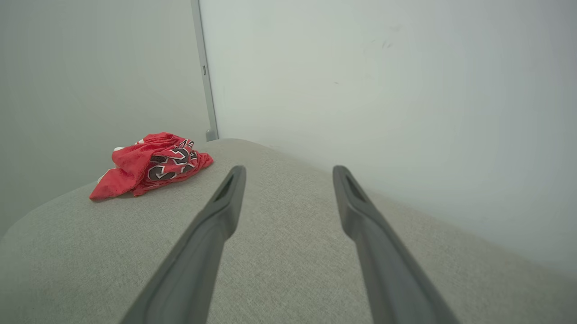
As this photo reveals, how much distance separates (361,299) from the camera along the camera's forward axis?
0.226 metres

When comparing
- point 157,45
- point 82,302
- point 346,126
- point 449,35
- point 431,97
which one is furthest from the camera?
point 157,45

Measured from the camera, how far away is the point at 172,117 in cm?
86.1

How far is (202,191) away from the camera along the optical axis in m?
0.388

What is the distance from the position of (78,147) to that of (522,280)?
1057 mm

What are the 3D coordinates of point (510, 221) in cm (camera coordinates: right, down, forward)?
(42.5, 12.0, 39.9)

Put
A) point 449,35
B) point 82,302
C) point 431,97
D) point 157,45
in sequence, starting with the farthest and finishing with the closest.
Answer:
point 157,45 → point 431,97 → point 449,35 → point 82,302

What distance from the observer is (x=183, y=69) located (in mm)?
826

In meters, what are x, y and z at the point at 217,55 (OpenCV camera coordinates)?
(-0.271, -0.401, 0.841)

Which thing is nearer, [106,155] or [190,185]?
[190,185]

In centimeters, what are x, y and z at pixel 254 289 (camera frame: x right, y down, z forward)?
(-3.6, 14.2, 23.5)

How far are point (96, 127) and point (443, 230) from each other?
0.952 metres

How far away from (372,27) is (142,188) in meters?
0.548

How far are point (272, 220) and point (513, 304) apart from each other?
29.7 centimetres

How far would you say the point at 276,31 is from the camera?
0.622 m

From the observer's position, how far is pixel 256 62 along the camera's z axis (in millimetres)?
714

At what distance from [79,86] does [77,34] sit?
0.142 meters

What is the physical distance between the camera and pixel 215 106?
0.976 m

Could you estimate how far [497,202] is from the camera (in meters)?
0.404

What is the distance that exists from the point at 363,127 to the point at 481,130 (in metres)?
0.228

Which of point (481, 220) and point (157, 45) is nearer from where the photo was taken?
point (481, 220)

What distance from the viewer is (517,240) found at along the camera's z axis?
0.399 meters

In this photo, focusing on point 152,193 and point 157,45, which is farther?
point 157,45
